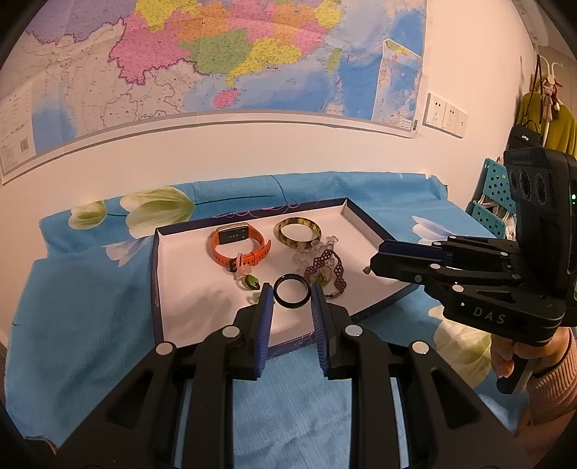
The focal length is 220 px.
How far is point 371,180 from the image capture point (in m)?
0.446

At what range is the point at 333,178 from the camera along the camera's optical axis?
0.411 metres

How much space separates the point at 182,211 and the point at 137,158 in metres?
0.116

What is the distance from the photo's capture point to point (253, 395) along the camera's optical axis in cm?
14.2

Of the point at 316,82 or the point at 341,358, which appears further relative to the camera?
the point at 316,82

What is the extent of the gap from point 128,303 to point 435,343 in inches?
13.39

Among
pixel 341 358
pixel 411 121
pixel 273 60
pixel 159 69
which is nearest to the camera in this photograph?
pixel 341 358

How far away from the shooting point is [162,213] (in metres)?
0.309

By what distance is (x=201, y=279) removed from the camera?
230mm

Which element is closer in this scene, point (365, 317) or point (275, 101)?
point (365, 317)

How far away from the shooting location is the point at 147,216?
299 millimetres

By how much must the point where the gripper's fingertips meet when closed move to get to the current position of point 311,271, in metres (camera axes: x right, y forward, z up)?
(0.024, 0.117, -0.009)

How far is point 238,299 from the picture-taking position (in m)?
0.217

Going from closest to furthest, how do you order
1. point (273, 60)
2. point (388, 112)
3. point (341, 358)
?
1. point (341, 358)
2. point (273, 60)
3. point (388, 112)

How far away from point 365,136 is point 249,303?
376 millimetres

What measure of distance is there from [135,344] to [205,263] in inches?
4.98

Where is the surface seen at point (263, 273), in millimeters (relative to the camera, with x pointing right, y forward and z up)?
(-31, 249, -47)

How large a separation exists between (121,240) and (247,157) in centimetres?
24.3

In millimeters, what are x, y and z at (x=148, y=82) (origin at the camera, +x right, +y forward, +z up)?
(-198, 207, 210)

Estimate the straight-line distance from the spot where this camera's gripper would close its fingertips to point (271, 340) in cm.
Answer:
8.7

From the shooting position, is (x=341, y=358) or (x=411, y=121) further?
(x=411, y=121)

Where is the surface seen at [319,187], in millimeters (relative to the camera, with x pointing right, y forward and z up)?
(53, 399, 83)

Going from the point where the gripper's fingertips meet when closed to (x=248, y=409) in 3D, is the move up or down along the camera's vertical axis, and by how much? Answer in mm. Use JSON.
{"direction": "down", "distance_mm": 104}

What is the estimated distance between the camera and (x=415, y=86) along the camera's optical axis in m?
0.359

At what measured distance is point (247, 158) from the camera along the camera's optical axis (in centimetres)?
34.2

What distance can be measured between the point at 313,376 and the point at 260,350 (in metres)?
0.121

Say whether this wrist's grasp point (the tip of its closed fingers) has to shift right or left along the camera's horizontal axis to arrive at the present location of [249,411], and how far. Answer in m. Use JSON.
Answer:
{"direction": "left", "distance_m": 0.032}
